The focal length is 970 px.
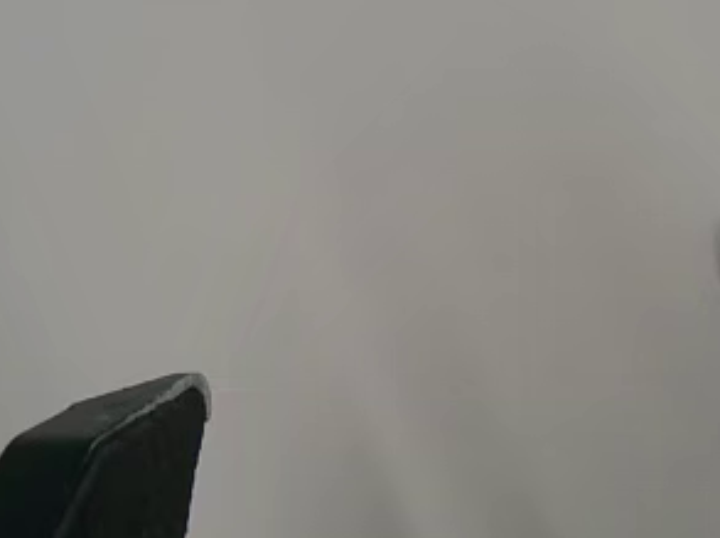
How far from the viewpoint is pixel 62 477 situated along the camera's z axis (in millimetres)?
71

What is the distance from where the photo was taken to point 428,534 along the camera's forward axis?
165 millimetres

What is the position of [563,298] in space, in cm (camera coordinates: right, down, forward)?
(3.9, 0.6, 18.0)

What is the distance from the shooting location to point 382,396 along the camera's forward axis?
0.583 ft

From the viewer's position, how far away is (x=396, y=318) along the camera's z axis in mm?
184

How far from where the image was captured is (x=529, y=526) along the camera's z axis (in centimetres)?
16.3

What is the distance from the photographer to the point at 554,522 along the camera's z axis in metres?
0.16

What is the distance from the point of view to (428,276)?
0.614 ft

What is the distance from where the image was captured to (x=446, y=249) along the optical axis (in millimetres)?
189

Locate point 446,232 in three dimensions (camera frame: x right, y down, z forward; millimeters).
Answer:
(17, -7, 191)

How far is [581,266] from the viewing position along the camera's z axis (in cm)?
18.2

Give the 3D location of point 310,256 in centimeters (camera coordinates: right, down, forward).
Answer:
(-0.9, -0.2, 19.3)
